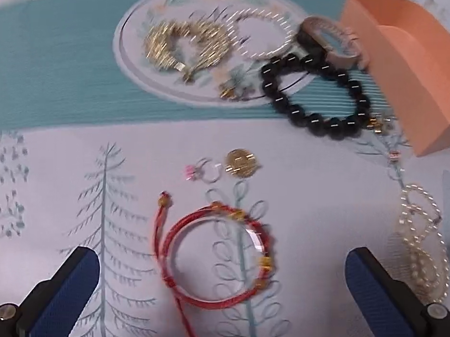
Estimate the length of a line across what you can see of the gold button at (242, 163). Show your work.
True size ≈ 2.2 cm
Edges: (226, 158), (257, 168)
Size in pixels = sqrt((257 - 226)^2 + (168 - 158)^2) = 33 px
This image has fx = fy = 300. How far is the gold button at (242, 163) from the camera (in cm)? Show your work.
Depth = focal length * true size / size in pixels = 300 * 2.2 / 33 = 20.0 cm
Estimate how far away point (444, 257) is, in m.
0.172
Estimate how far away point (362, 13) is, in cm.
23.6
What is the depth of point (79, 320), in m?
0.140
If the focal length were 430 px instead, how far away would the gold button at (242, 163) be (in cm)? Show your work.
Depth = focal length * true size / size in pixels = 430 * 2.2 / 33 = 28.7 cm
